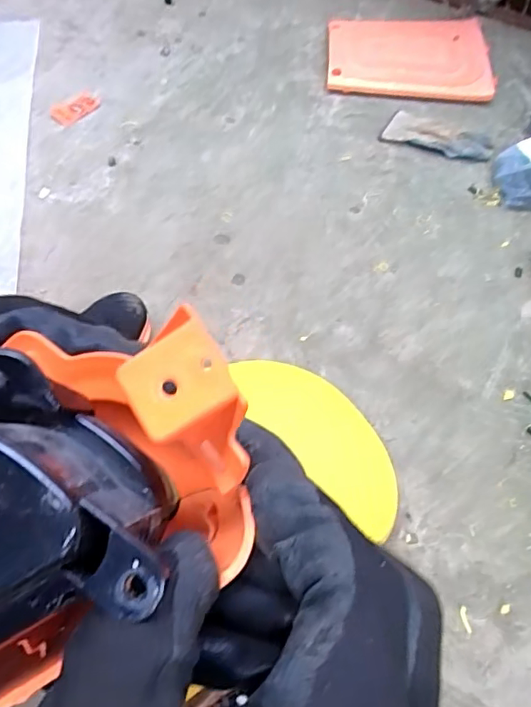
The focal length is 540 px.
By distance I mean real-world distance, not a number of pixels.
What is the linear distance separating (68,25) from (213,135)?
0.486m

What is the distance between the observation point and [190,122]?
41.94 inches

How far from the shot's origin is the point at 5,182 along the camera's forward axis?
3.193ft

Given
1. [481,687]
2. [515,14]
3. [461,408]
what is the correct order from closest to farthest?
[481,687]
[461,408]
[515,14]

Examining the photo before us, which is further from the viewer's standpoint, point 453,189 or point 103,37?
point 103,37

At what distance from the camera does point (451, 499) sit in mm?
676

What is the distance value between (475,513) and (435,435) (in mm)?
111

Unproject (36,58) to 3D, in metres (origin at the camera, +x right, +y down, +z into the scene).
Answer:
(-0.475, -0.610, 1.110)

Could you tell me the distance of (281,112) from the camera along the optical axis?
3.554 feet

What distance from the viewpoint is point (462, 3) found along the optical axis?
1.219m

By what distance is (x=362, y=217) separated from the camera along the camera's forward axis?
0.922 m

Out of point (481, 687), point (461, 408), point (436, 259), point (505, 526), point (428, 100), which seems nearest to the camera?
point (481, 687)

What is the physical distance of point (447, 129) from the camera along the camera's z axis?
101.2 cm

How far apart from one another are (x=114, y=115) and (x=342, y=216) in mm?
516

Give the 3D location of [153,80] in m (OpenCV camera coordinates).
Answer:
(-0.234, -0.571, 1.119)

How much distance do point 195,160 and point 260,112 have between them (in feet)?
0.585

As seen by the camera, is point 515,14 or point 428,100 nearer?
point 428,100

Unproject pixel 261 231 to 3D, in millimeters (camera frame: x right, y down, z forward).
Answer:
(-7, -210, 921)

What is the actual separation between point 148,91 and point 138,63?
0.078 metres

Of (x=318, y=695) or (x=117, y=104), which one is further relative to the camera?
(x=117, y=104)

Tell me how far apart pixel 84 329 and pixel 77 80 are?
1.131 meters

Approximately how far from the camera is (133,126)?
40.49 inches

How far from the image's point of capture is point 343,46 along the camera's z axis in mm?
1132
